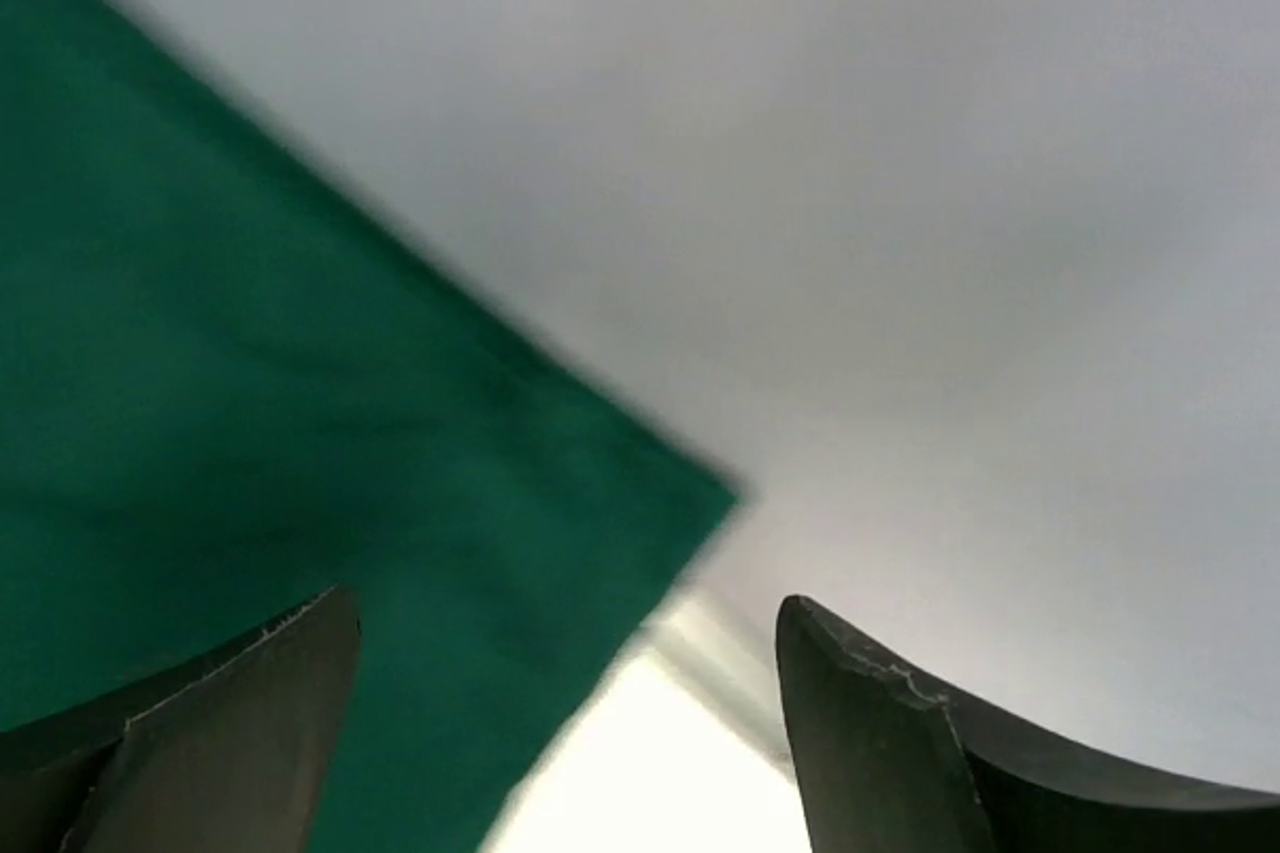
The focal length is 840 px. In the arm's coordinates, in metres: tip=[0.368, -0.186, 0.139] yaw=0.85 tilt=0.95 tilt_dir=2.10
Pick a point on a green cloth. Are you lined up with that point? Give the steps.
Green cloth: at (209, 405)
Spot straight below the gripper: (426, 575)
Gap right in the picture: about -0.063 m
Gap up in the picture: about 0.049 m
Picture right, in the arm's axes = (cos(yaw), sin(yaw)) = (cos(0.85), sin(0.85)) = (0.660, 0.751)
Picture up, in the arm's axes = (-sin(yaw), cos(yaw)) = (-0.751, 0.660)
Move = gap right * picture right + gap up * picture up = -0.063 * (0.660, 0.751) + 0.049 * (-0.751, 0.660) = (-0.078, -0.015) m
Goal = tip + move = (0.368, -0.186) + (-0.078, -0.015) = (0.290, -0.201) m
Length of the move = sqrt((-0.078)^2 + (-0.015)^2) = 0.079 m
Lined up (within 0.02 m)? 0.079 >= 0.02, so no
